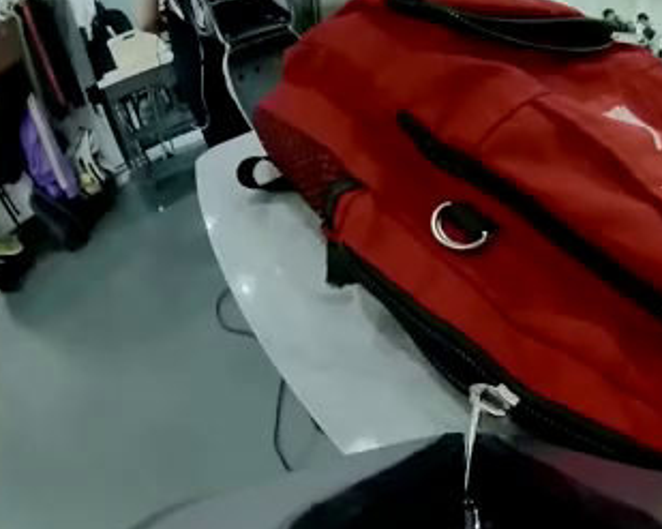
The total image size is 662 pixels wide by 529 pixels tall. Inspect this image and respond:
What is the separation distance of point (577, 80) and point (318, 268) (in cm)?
21.8

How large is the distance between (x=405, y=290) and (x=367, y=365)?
4.0cm

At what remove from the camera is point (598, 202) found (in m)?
0.102

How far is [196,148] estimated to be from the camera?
2.458 meters

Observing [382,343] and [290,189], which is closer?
[382,343]

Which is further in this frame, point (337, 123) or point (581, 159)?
point (337, 123)

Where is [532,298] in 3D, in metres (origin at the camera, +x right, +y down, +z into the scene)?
(0.084, 0.015, 0.119)

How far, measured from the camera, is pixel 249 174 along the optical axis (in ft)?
0.849

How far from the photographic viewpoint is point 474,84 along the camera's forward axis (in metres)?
0.138

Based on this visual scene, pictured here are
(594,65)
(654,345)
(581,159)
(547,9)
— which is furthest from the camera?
(594,65)

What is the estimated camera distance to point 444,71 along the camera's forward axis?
0.144 m

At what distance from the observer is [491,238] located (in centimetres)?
14.4

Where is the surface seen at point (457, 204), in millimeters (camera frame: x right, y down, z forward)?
(62, -32, 156)

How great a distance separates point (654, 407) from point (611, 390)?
0.064 ft

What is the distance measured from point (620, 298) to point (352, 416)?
127 mm

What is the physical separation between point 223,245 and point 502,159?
0.600 ft

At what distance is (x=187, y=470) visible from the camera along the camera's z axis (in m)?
0.860

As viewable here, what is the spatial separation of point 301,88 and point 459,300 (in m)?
0.185

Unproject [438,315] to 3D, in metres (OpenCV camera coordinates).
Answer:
(0.040, 0.020, 0.119)

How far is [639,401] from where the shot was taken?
0.248ft

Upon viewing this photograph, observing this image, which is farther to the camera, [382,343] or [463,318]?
[382,343]

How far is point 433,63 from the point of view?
0.146 m

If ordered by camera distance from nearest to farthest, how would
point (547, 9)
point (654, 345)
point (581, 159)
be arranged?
point (654, 345) < point (581, 159) < point (547, 9)
